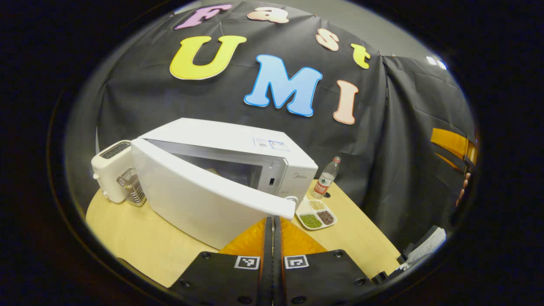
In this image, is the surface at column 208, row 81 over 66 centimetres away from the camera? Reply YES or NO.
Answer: NO
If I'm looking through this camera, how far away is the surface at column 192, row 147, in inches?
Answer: It's 9.8 inches away.
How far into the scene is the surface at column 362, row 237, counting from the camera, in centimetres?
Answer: Estimated at 36.0 centimetres.
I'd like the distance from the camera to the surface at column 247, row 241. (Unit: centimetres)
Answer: The depth is 8.8 centimetres.
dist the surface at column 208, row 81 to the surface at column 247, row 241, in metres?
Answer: Close to 0.641 metres.
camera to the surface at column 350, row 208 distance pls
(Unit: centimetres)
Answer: Its depth is about 54.4 centimetres.
